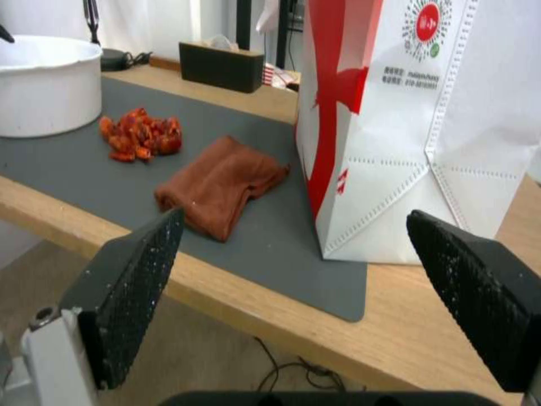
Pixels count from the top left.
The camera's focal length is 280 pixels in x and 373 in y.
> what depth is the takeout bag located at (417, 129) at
roughly 27.2 centimeters
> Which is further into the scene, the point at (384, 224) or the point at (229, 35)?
the point at (229, 35)
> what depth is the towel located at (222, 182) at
roughly 37.6 centimeters
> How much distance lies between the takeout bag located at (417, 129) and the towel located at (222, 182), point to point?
roughly 23.8 centimeters
